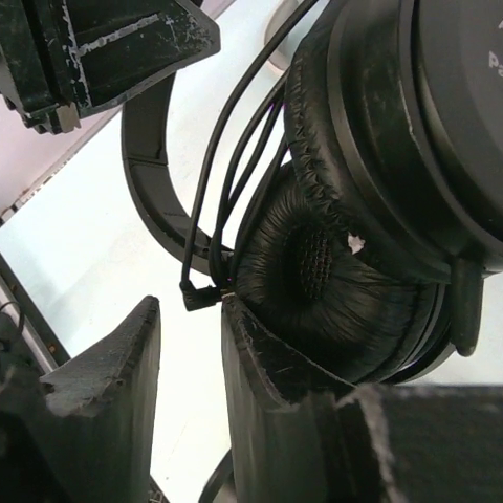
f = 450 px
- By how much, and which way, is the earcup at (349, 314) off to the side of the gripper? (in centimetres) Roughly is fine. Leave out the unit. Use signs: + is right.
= 4
